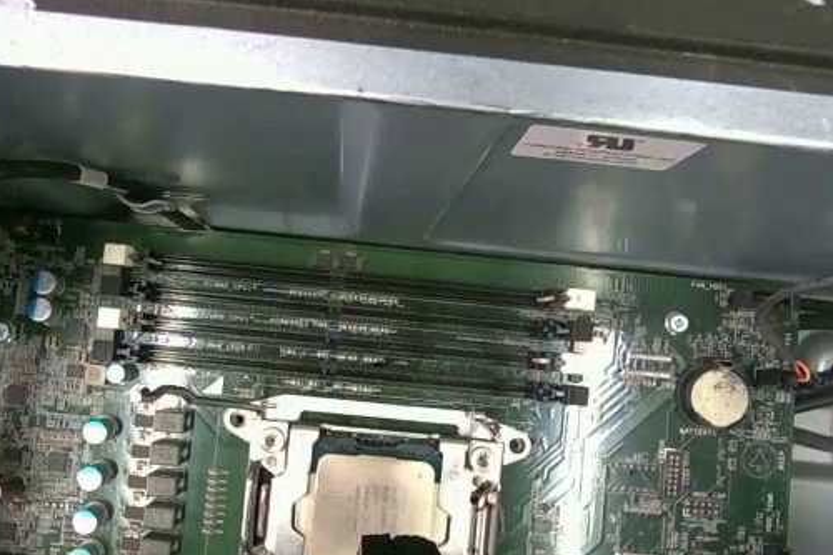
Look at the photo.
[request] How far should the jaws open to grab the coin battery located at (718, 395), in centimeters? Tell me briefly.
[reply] The coin battery located at (718, 395): about 2cm.
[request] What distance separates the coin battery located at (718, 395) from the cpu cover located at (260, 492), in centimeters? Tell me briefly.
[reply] About 16cm apart.
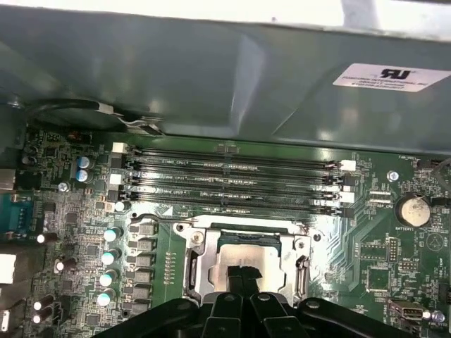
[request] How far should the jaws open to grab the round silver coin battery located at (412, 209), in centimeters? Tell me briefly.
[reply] The round silver coin battery located at (412, 209): about 2cm.
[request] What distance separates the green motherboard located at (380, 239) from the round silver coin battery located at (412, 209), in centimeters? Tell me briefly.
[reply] About 3cm apart.
